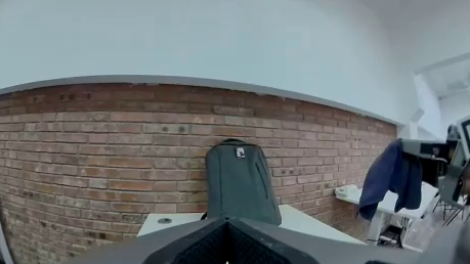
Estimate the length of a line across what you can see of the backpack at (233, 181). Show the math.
Actual size ~ 26.2 cm
Edges: (208, 182), (271, 181)
Size in the image = sqrt((271 - 208)**2 + (182 - 181)**2) = 63 px
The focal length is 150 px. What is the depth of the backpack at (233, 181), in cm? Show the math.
Depth = focal length * actual size / size in the image = 150 * 26.2 / 63 = 62.4 cm
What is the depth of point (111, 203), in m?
0.67
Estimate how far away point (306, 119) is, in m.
0.95
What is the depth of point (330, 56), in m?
0.84
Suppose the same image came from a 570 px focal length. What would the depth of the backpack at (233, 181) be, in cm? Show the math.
Depth = focal length * actual size / size in the image = 570 * 26.2 / 63 = 237.0 cm
